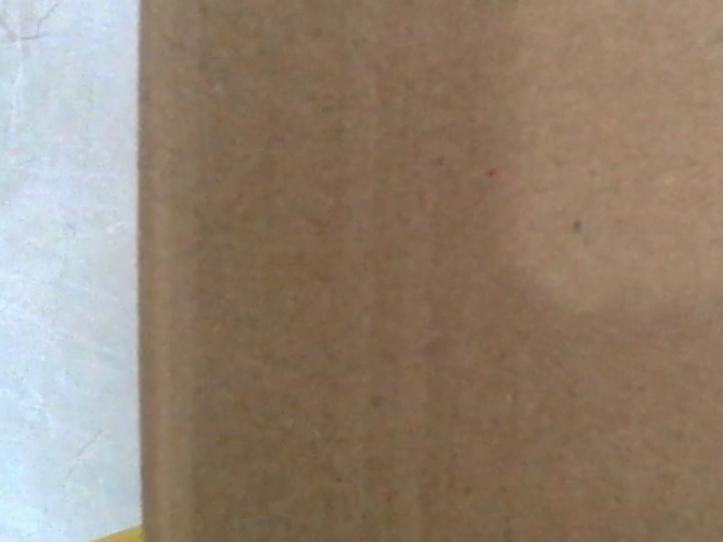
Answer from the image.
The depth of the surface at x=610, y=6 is 4.7 centimeters.
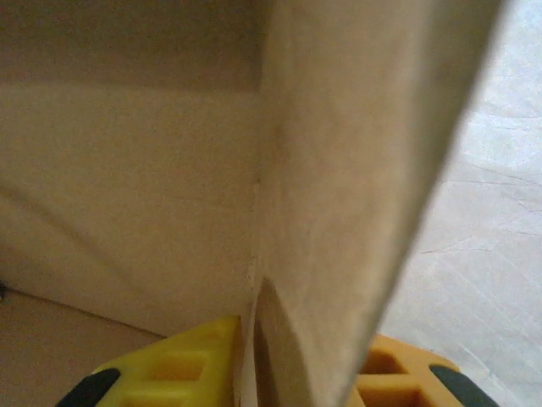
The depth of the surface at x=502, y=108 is 19.9 centimeters.
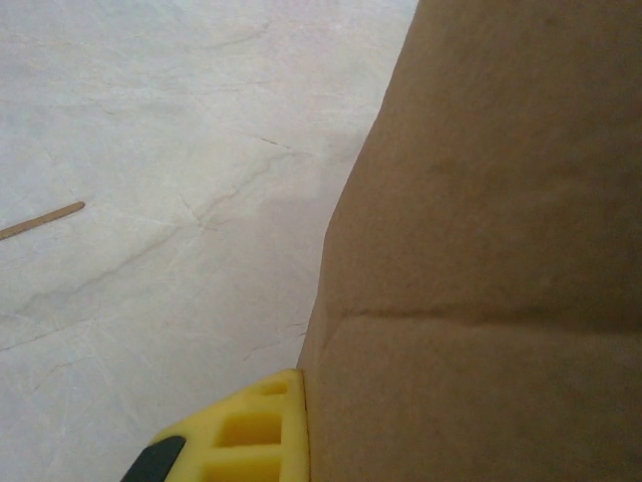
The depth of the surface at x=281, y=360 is 14.9 centimeters.
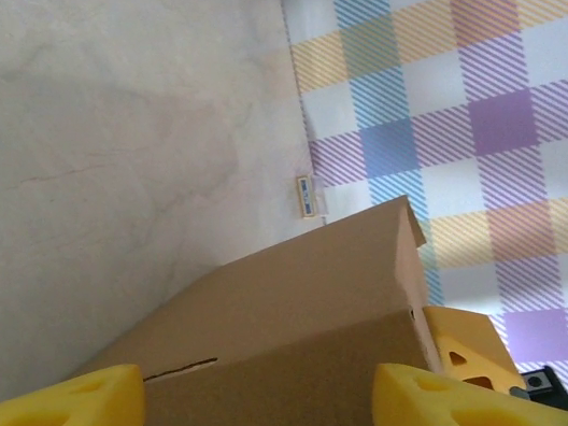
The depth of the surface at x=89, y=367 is 17.9 centimeters.
